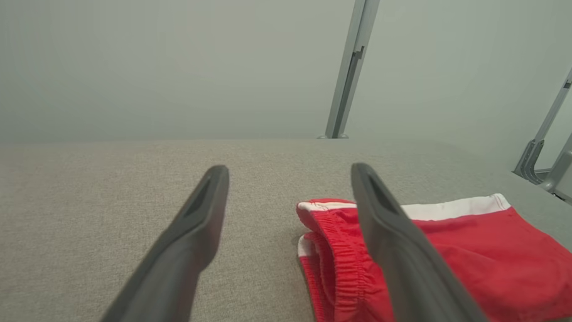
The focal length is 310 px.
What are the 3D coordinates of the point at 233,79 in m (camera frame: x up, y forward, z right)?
(0.194, 0.732, -0.125)

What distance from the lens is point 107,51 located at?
2.026 ft

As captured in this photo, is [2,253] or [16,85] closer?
[2,253]

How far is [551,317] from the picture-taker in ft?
0.832

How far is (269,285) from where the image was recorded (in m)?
0.244

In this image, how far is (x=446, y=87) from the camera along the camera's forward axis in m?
0.962

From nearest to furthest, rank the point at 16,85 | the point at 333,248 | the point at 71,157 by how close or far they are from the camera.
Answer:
the point at 333,248, the point at 71,157, the point at 16,85

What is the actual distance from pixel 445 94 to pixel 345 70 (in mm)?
386

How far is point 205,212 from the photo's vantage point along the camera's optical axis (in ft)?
0.268

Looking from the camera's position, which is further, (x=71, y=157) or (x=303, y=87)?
(x=303, y=87)

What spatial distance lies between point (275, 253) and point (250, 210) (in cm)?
6.1

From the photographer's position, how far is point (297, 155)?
45.9cm

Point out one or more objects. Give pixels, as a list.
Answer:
- red shorts [458,269]

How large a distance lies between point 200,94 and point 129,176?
0.417 meters

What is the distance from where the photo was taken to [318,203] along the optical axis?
0.264 meters

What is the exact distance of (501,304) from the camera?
0.229 meters

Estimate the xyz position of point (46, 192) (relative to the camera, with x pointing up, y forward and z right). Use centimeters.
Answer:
(-3.1, 30.0, -23.3)

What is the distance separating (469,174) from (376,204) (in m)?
0.495
